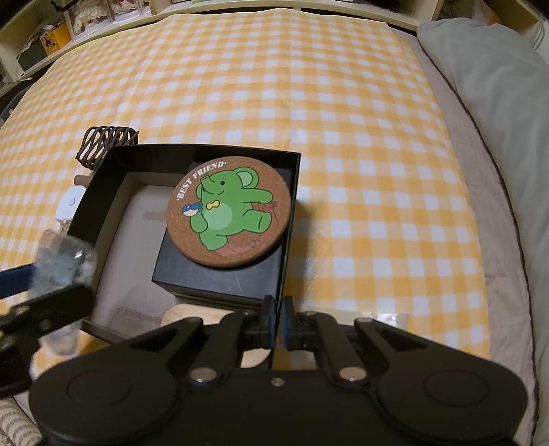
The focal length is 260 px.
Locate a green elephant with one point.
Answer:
[228, 213]

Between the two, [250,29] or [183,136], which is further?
[250,29]

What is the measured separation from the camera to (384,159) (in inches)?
11.05

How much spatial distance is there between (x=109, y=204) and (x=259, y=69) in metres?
0.293

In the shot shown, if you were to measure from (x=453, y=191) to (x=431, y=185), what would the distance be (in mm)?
36

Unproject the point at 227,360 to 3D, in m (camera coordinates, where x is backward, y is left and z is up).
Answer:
(-0.061, 0.014, -0.033)

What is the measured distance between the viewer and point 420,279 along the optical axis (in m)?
0.228

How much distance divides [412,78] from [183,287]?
47.8 cm

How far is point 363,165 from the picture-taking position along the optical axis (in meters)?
0.277

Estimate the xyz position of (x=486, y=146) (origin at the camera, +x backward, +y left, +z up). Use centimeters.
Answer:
(-31.0, -35.8, 15.6)

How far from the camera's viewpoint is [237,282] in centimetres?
17.5

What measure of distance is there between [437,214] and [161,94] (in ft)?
1.393

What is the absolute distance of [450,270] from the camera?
23.2 centimetres

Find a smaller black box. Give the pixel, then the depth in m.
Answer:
(220,278), 0.176 m

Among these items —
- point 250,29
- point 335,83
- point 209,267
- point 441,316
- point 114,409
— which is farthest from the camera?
point 250,29

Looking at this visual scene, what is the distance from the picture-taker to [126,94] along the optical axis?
325mm

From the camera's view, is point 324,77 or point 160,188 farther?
point 324,77

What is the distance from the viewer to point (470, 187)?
278 millimetres

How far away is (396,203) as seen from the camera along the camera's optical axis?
26.0cm
